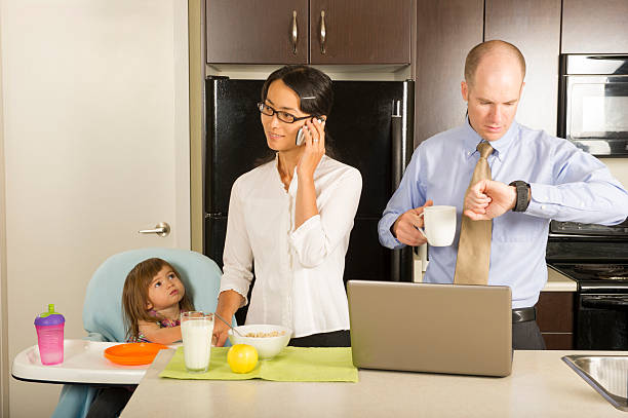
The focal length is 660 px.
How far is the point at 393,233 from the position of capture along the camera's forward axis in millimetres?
2010

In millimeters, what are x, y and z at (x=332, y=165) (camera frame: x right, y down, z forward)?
(67, -153, 2336)

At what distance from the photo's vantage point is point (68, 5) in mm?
2891

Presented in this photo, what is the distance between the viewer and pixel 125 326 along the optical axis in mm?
2309

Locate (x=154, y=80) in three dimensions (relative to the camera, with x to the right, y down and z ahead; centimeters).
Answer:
(-72, -58, 297)

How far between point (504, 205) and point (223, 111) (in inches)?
49.3

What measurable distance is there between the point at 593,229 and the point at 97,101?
7.65 feet

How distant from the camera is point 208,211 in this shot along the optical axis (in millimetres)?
2617

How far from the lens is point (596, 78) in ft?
9.43

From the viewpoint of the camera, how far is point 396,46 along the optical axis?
2740 mm

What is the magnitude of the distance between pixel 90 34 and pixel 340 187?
1.45 meters

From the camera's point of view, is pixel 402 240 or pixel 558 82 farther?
pixel 558 82

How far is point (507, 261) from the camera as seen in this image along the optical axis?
1944 millimetres

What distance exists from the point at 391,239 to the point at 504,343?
0.74 m

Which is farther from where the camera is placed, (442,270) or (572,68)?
(572,68)

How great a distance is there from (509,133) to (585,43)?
119cm

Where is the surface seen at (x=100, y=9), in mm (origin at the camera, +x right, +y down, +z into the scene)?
(-946, -880, 2916)

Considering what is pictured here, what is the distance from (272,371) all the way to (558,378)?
0.60 metres

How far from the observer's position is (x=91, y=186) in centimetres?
298

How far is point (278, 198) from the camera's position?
2.22 metres

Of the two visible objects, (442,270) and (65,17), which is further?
(65,17)
